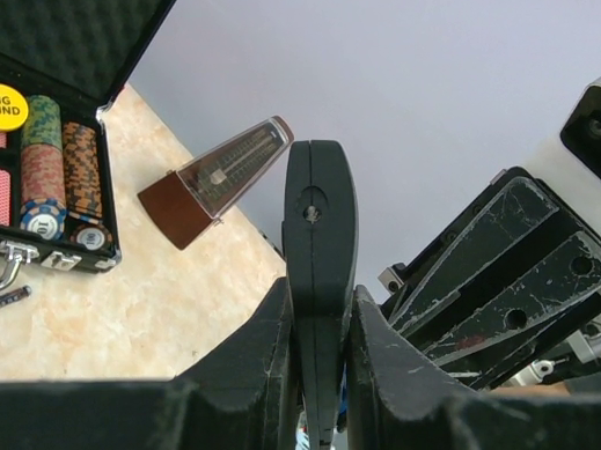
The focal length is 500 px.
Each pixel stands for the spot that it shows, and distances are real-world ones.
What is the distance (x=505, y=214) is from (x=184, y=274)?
502mm

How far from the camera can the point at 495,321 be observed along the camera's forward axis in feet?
0.645

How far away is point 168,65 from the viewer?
2.677ft

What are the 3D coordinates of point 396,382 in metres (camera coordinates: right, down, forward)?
(0.015, 0.025, 0.079)

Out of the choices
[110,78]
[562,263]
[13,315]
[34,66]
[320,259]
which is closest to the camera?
[320,259]

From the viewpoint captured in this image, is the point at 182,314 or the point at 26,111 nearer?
the point at 26,111

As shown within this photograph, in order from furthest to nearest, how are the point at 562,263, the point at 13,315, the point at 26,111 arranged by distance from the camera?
the point at 26,111, the point at 13,315, the point at 562,263

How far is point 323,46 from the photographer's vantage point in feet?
2.479

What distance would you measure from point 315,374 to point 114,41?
1.922 feet

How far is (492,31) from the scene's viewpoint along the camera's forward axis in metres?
0.700

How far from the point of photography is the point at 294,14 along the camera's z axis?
29.28 inches

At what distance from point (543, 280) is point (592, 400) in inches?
7.04

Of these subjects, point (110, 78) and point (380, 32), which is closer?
point (110, 78)

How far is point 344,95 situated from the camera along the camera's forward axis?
0.782 m

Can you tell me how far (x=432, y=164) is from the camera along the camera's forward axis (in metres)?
0.802

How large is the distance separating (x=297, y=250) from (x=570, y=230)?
148 millimetres

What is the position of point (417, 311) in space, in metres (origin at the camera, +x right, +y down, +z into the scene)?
(0.048, 0.035, 0.202)

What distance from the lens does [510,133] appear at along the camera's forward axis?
0.757 metres

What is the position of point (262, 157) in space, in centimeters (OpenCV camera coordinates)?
(-4.6, -8.2, 61.5)

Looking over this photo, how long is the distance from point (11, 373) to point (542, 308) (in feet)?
1.351

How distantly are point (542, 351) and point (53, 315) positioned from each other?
1.392ft

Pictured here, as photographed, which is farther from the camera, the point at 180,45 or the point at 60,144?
the point at 180,45

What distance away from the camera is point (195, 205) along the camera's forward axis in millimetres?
636
